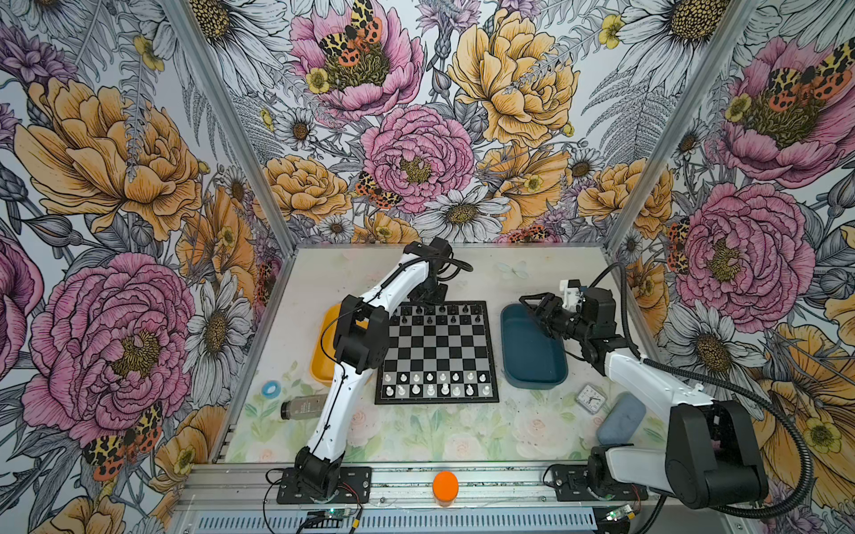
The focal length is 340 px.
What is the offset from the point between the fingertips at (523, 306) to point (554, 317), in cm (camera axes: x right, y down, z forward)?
4.7, 1.8, -9.2
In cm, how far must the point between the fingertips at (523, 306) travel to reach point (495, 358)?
18.0
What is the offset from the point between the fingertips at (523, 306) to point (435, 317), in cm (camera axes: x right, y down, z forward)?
-22.9, 4.6, 14.6
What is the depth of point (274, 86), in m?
0.860
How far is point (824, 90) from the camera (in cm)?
58.9
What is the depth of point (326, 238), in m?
1.263
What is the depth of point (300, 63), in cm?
82.3
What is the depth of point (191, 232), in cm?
77.4
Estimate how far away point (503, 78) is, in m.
0.854
